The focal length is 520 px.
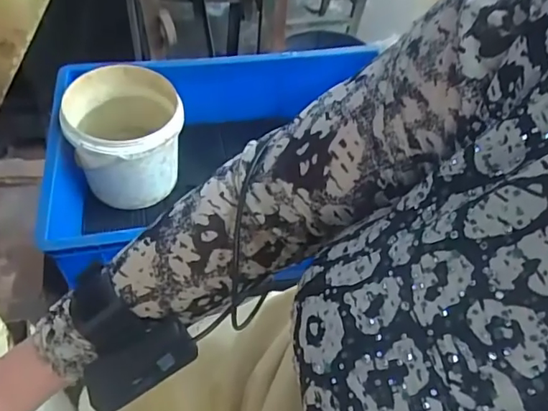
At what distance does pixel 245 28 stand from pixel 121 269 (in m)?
2.186

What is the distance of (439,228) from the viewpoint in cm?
21.6

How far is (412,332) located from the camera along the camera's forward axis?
0.213m

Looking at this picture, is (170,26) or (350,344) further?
(170,26)

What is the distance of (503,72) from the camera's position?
0.218m

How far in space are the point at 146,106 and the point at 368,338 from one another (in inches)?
26.27

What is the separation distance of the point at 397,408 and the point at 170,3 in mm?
2004

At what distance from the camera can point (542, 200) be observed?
19.3 centimetres

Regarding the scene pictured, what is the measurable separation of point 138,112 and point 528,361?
722mm

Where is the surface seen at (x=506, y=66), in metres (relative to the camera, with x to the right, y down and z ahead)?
(0.097, -0.058, 0.215)

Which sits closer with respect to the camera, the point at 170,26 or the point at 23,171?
the point at 170,26

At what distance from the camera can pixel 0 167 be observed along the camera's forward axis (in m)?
1.621

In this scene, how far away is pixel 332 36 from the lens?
2115 millimetres

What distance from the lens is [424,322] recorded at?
21.1 centimetres

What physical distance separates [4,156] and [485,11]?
1769 millimetres

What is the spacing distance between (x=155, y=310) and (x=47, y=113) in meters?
1.395

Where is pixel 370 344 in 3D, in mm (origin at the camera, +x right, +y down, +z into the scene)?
(42, 60, 222)

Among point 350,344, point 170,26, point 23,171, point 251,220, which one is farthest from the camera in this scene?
point 23,171

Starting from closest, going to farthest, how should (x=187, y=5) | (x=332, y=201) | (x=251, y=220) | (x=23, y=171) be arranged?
1. (x=332, y=201)
2. (x=251, y=220)
3. (x=23, y=171)
4. (x=187, y=5)

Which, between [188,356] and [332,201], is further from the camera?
[188,356]

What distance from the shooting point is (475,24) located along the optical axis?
0.716 feet

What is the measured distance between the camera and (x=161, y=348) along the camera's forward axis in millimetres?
340

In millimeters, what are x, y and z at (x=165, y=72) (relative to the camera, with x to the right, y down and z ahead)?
(-172, -210, 821)
